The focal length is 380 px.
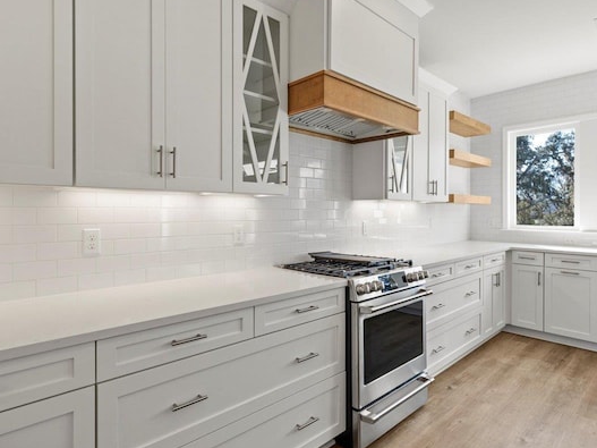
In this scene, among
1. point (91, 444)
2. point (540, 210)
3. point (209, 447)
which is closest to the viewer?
point (91, 444)

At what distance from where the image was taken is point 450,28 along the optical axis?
10.2 feet

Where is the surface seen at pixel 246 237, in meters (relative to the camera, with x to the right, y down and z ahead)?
(-0.34, 0.09, 2.46)

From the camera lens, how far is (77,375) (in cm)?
120

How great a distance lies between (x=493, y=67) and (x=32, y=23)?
4.01m

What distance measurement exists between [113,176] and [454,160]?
3.50 m

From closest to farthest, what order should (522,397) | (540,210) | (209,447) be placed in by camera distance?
(209,447) → (522,397) → (540,210)

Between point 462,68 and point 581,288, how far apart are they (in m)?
2.43

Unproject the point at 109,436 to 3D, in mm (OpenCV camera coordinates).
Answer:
(-640, 716, 1280)

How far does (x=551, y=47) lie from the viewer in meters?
3.47

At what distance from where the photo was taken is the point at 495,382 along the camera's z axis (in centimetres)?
300

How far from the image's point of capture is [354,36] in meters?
2.30

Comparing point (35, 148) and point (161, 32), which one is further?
point (161, 32)

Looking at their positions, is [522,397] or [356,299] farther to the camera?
[522,397]

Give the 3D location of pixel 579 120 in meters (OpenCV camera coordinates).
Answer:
(3.03, -1.11, 4.18)

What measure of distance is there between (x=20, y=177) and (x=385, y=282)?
1.84 meters

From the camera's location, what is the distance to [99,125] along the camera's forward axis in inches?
59.3

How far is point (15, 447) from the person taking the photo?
3.63ft

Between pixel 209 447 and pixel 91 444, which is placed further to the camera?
pixel 209 447

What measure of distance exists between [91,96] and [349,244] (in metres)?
2.23

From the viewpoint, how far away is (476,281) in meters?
3.52

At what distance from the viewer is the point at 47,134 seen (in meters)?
1.38

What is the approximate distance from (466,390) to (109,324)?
8.57 feet
